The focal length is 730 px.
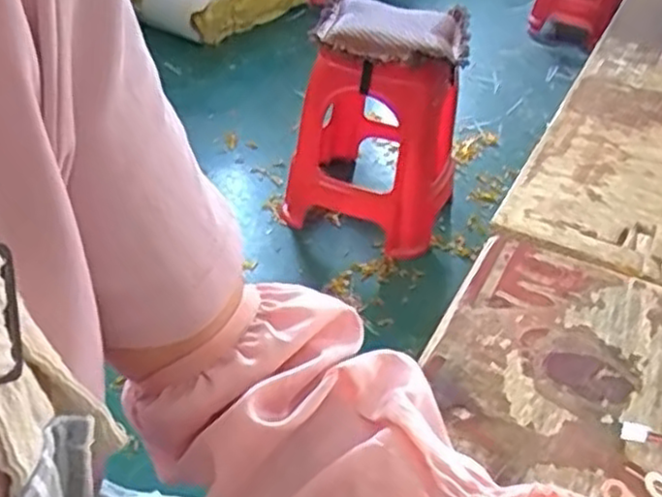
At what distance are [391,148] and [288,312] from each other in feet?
6.437

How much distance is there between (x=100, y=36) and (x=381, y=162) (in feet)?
6.640

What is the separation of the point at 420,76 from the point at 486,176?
702 millimetres

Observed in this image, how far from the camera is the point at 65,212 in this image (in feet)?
0.729

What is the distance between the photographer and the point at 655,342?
45.2cm

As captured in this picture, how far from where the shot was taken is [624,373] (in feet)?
1.401

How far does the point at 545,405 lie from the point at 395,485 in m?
0.170

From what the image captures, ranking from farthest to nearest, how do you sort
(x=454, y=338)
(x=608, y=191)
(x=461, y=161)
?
(x=461, y=161), (x=608, y=191), (x=454, y=338)

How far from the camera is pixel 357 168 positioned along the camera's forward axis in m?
2.211

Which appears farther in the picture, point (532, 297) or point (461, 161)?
point (461, 161)

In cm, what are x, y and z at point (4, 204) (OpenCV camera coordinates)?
(-9.3, -1.2, 20.9)

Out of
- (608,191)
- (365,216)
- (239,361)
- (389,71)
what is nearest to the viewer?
(239,361)

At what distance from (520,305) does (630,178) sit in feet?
0.763

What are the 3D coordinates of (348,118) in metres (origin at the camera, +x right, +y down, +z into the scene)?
(0.050, -0.372, 2.072)

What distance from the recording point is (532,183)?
59.8cm

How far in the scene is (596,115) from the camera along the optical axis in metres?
0.726

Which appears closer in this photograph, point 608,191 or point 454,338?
point 454,338

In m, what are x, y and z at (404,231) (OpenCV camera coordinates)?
(0.184, -0.044, 1.811)

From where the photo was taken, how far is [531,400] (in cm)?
40.3

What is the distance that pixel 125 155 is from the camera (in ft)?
0.797

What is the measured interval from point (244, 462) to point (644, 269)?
35.0cm

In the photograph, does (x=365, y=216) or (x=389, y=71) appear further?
(x=365, y=216)

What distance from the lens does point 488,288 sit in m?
0.481
